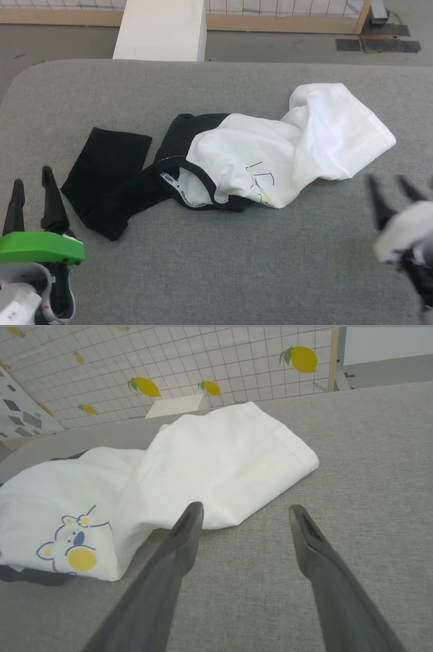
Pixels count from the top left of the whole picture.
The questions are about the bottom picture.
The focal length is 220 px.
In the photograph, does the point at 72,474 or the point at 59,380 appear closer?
the point at 72,474

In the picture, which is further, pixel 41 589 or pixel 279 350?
pixel 279 350

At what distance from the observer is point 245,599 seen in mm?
159

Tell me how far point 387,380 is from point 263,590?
1044 millimetres

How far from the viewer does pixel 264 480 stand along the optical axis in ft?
0.663

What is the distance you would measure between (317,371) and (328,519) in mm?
707

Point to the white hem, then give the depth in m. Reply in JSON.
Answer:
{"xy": [238, 463], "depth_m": 0.224}

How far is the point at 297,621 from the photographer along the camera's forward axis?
0.141m

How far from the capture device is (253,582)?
6.45 inches

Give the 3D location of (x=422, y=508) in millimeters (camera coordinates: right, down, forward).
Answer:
(161, 15, 157)

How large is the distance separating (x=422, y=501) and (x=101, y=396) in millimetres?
1111

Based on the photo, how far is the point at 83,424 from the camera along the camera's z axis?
111.4 centimetres

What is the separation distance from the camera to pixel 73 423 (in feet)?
3.703

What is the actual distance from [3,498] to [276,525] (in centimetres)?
24.5

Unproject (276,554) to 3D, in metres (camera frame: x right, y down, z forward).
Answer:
(0.047, 0.051, 0.170)

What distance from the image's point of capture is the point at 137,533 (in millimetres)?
200

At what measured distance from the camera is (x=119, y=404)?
0.985 metres

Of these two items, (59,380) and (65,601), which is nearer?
(65,601)
